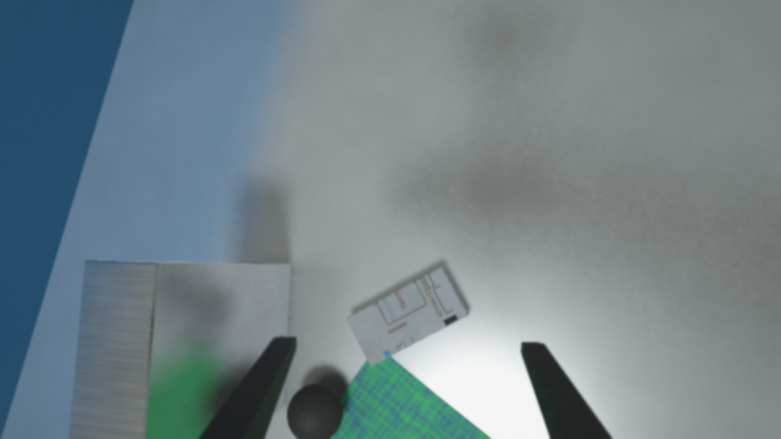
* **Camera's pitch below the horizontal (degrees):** 77
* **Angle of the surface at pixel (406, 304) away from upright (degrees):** 90
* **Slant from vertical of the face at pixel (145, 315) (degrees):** 88
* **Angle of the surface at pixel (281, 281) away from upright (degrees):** 0
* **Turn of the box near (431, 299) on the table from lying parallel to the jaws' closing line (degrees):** 29
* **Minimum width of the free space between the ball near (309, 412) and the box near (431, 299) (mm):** 28
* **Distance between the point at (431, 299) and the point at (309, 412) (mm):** 103
